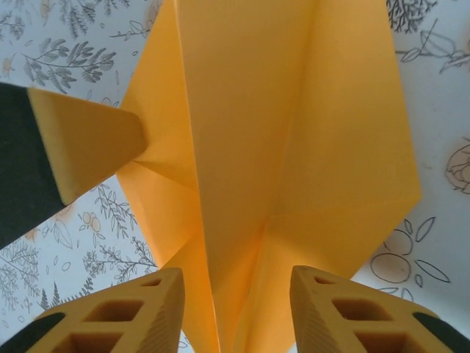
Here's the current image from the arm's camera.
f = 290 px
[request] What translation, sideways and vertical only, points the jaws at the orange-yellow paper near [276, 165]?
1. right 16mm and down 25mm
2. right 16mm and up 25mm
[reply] 2
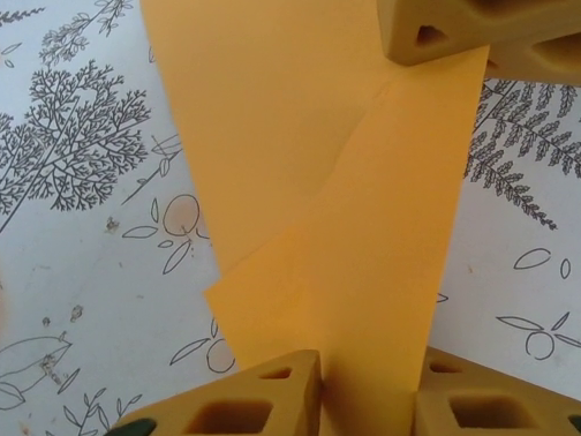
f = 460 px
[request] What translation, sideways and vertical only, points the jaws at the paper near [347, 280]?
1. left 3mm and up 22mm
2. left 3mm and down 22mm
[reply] 1
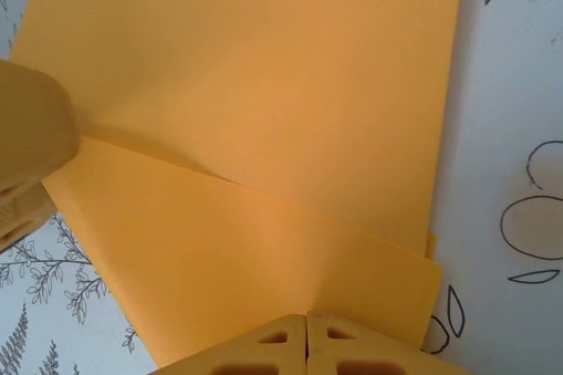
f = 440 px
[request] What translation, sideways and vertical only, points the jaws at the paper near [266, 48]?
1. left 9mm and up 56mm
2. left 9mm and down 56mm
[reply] 1
